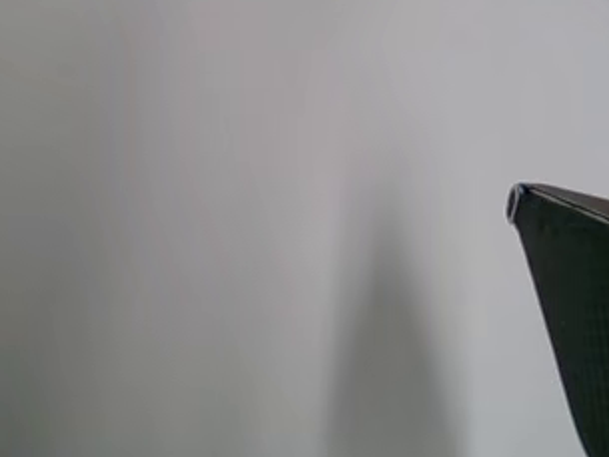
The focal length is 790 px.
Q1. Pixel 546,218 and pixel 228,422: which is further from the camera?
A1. Pixel 228,422.

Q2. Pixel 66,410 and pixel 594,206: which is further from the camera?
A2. Pixel 66,410.

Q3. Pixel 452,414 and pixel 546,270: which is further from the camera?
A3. Pixel 452,414.

